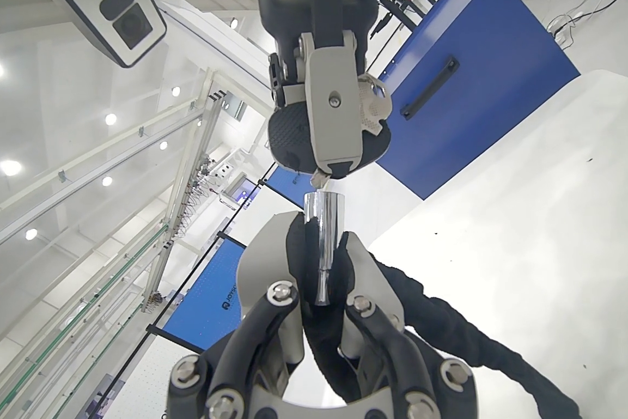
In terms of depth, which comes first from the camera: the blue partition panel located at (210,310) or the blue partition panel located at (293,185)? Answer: blue partition panel located at (210,310)
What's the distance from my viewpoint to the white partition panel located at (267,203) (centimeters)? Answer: 445.2
